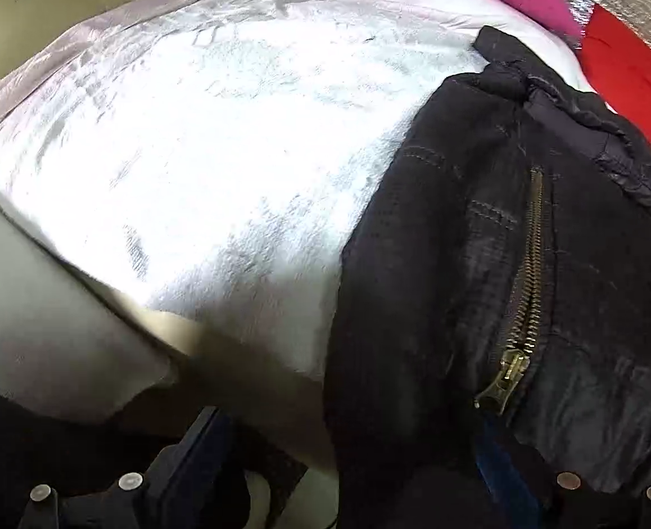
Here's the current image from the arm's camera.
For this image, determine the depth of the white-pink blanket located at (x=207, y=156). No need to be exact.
Approximately 17 centimeters

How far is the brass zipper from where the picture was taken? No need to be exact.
Approximately 12 centimeters

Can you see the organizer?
No

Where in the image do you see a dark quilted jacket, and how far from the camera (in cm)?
(x=573, y=247), 13 centimeters

